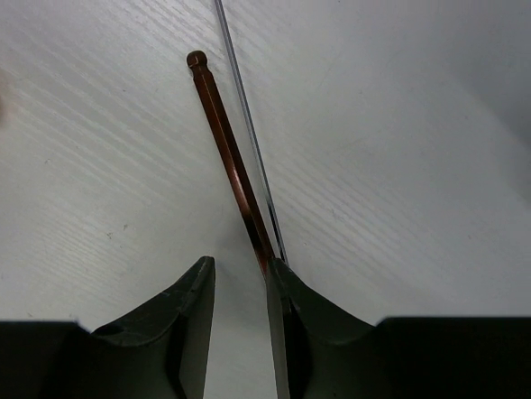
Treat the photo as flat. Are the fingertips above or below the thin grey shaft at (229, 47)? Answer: below
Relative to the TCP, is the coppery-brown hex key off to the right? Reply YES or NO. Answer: NO
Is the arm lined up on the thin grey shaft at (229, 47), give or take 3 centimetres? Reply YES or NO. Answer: NO
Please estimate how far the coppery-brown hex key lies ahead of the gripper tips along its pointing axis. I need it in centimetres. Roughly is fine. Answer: 5 centimetres
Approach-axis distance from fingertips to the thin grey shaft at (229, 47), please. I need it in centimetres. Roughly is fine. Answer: 6 centimetres
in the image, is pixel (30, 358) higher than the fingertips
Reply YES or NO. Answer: NO
